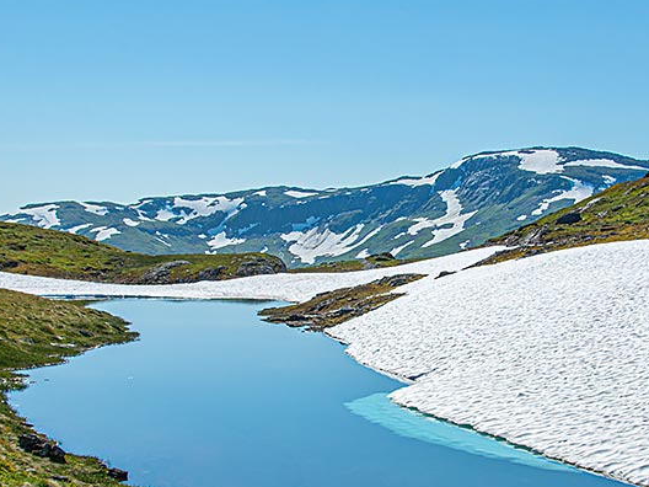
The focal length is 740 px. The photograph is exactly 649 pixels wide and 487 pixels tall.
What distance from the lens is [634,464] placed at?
33649 millimetres

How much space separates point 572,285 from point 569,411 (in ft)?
94.6

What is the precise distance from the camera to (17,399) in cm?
5024

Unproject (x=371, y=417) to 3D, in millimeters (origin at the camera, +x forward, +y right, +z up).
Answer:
(47853, 3262, -11587)

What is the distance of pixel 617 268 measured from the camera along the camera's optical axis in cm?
7059

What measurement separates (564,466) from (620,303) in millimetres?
26800

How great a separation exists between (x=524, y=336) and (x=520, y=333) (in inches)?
37.6

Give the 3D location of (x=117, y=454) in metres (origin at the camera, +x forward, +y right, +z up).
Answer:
(38.92, -10.66, -11.12)

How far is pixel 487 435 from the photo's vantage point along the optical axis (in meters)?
42.0

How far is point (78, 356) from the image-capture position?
71746 millimetres

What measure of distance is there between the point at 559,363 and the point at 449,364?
432 inches

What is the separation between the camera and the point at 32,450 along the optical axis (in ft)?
114

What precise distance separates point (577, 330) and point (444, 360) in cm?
1100

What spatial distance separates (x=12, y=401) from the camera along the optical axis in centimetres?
4923

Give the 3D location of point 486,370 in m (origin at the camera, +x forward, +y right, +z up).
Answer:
(52.60, 11.99, -9.42)

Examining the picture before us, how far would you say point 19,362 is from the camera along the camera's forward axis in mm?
63696

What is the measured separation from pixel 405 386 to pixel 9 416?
28271mm

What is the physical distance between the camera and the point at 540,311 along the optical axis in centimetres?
6218
